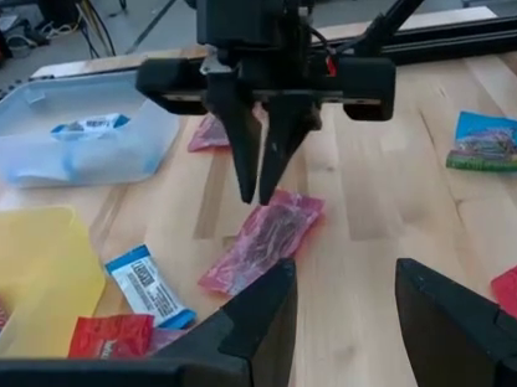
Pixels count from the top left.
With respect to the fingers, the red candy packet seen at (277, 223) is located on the left.
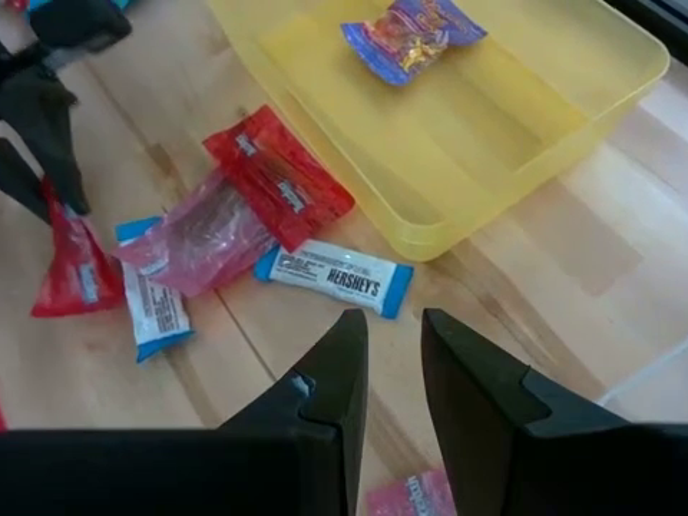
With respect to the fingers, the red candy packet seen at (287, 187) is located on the left.
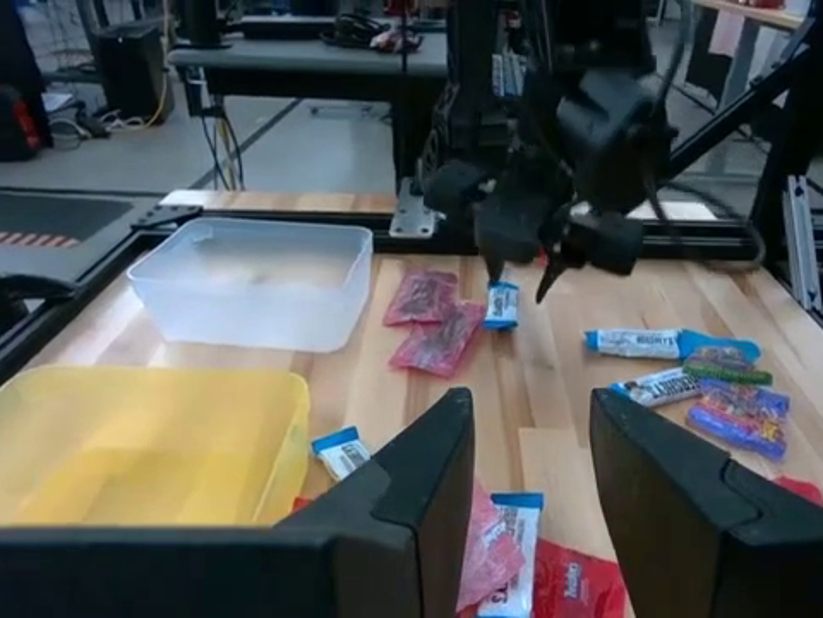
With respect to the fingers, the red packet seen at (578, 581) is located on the right.
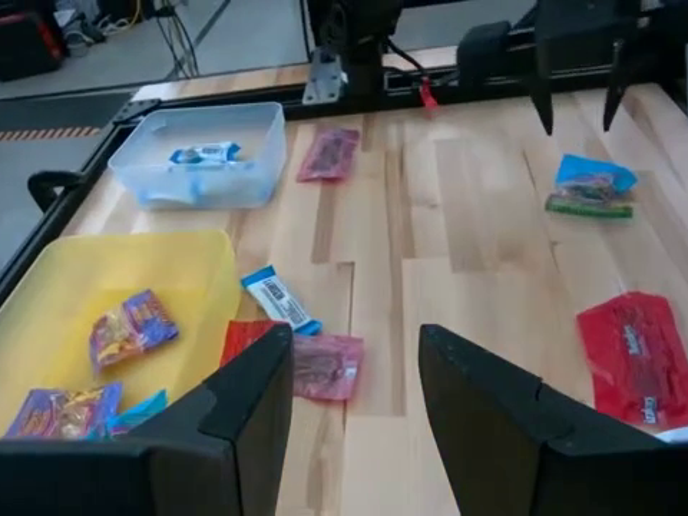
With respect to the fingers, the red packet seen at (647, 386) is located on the right.
